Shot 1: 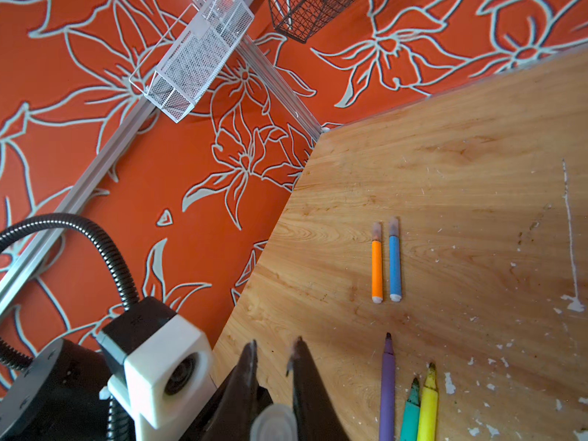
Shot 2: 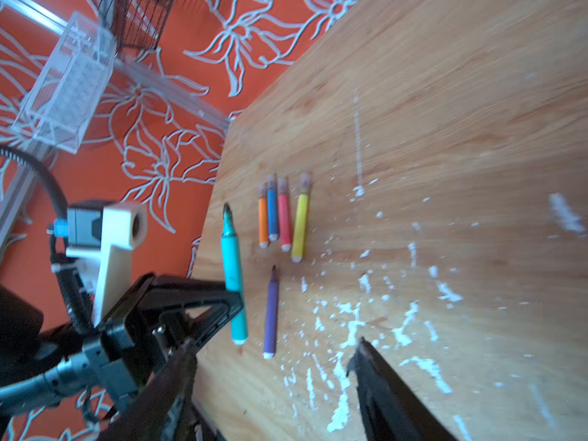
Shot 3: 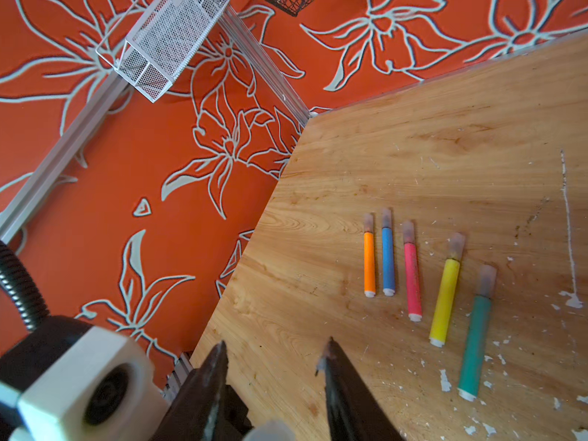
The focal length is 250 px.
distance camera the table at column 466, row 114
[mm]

429 mm or so.

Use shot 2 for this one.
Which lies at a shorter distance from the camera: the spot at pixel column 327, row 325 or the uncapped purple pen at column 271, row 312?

The nearer one is the spot at pixel column 327, row 325.

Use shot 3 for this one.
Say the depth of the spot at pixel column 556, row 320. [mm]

That's 260 mm.

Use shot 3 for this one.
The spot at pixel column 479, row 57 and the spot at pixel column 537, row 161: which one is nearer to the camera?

The spot at pixel column 537, row 161 sits closer.

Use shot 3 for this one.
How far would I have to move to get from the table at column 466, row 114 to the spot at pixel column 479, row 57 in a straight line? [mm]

Somewhere around 139 mm.

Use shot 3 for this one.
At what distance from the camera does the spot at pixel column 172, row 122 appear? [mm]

That's 551 mm.

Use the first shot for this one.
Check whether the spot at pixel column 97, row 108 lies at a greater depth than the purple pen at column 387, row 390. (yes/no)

yes

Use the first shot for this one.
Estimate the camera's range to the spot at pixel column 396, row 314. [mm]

Roughly 367 mm.

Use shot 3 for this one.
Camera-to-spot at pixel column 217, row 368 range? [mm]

Its depth is about 79 mm.

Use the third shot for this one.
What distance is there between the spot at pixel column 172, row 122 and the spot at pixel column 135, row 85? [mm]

My estimate is 101 mm.

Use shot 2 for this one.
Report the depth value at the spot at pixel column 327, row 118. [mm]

Around 417 mm.

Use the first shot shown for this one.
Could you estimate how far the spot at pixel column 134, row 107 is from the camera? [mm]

It's about 505 mm away.

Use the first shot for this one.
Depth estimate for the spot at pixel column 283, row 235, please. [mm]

Approximately 661 mm.

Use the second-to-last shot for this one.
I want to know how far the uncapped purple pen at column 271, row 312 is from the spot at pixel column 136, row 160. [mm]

Close to 604 mm.

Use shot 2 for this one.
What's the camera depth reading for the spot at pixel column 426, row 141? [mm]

I'd say 272 mm.

